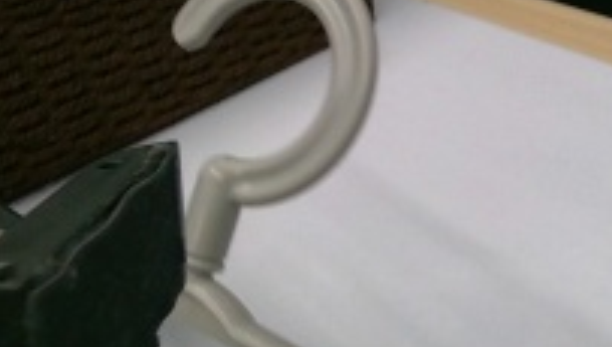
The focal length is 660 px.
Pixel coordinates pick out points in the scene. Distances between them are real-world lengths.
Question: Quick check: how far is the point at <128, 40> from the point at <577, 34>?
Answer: ~0.339 m.

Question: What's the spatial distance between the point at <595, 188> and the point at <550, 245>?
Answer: ~0.050 m.

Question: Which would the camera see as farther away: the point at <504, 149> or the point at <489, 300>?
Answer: The point at <504, 149>.

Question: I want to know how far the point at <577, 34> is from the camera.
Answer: ~0.500 m.

